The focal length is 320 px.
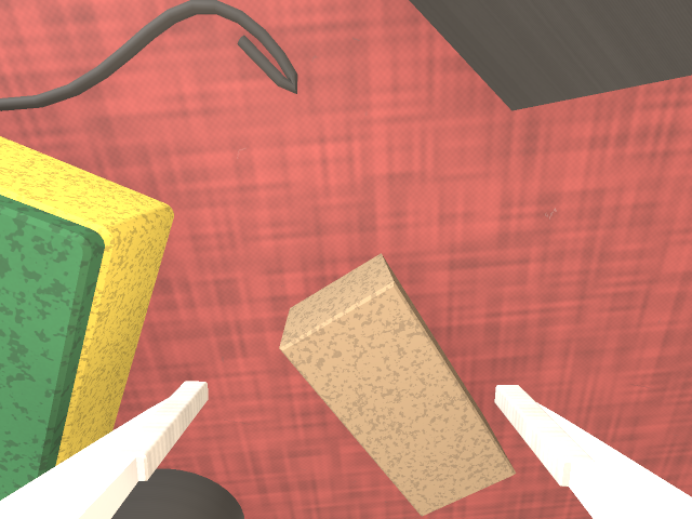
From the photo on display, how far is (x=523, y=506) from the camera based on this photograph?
154 mm

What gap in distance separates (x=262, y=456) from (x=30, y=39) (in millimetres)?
159

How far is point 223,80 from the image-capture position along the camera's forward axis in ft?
0.293

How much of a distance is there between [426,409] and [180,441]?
0.340 feet

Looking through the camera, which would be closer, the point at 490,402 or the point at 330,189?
the point at 330,189

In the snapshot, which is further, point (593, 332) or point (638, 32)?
point (593, 332)

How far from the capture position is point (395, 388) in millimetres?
96

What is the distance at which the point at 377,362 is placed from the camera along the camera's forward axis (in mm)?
92

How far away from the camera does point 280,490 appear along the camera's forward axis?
0.472 ft

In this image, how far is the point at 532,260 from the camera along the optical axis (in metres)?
0.111

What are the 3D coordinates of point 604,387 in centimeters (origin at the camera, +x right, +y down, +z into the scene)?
(10.6, 5.3, 13.1)

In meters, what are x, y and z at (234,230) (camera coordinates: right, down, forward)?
(-0.036, -0.009, 0.104)

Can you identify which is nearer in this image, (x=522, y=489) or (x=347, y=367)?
(x=347, y=367)

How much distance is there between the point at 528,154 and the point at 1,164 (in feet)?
0.461

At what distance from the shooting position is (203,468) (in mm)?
138

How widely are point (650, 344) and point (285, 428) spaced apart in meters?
0.148

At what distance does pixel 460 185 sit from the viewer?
10.2cm
